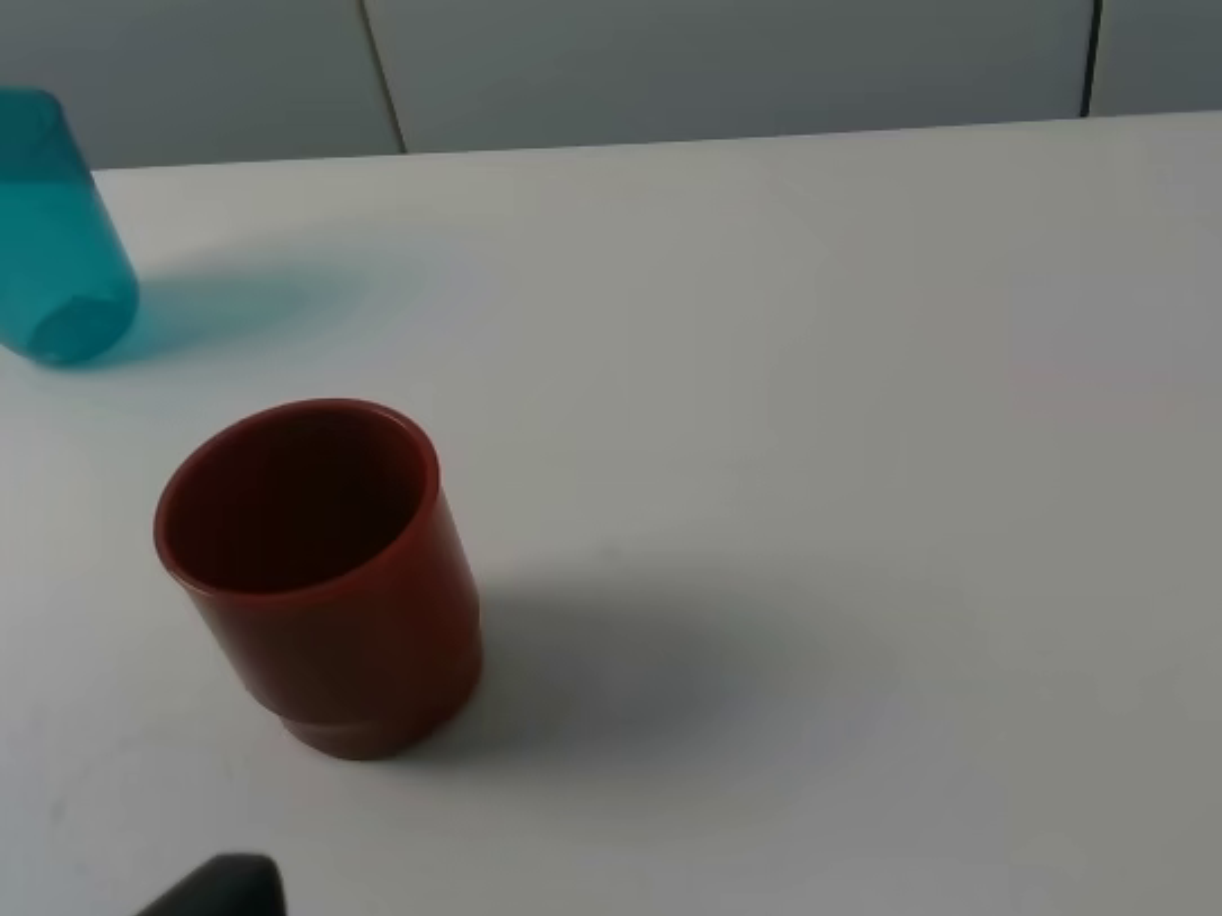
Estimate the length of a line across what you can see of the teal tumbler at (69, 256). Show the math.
Real size ≈ 8.6 cm
Endpoints: (69, 131), (69, 365)
Size in the image = 365 - 131 = 234 px
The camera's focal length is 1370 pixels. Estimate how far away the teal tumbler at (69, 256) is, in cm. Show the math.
Distance from the camera = focal length * real size / size in the image = 1370 * 8.6 / 234 = 50.4 cm
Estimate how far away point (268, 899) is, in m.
0.114
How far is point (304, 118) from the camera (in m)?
0.718
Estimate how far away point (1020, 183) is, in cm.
55.8
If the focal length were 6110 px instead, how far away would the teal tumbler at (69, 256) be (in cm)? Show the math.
Distance from the camera = focal length * real size / size in the image = 6110 * 8.6 / 234 = 224.6 cm
